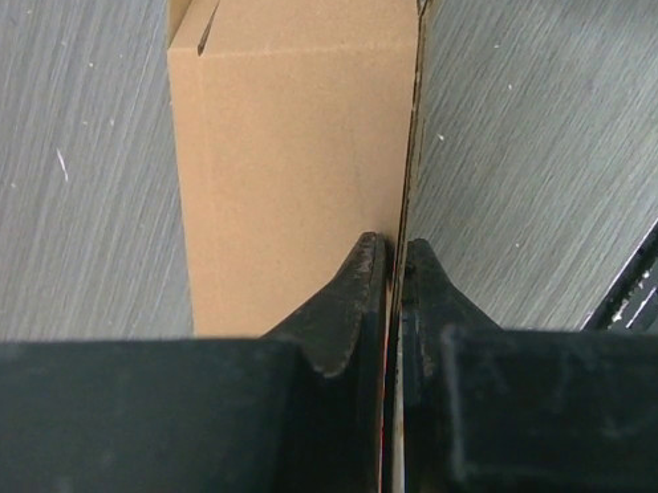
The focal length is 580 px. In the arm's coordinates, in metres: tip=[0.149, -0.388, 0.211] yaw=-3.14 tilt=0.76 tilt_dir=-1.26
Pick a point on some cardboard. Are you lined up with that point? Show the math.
Cardboard: at (293, 19)
Going straight down, the gripper lands at: (487, 157)
Error right in the image ≈ -0.037 m
Error up in the image ≈ 0.061 m
Image right, in the arm's axes = (cos(yaw), sin(yaw)) = (cos(-3.14), sin(-3.14)) = (-1.000, -0.002)
Image up, in the arm's axes = (-sin(yaw), cos(yaw)) = (0.002, -1.000)
Move = error right × image right + error up × image up = -0.037 × (-1.000, -0.002) + 0.061 × (0.002, -1.000) = (0.037, -0.061) m
Target = tip + move = (0.149, -0.388) + (0.037, -0.061) = (0.186, -0.449) m
Length of the move = √(0.037² + (-0.061)²) = 0.071 m
Lined up (within 0.02 m)? 0.071 ≥ 0.02, so no
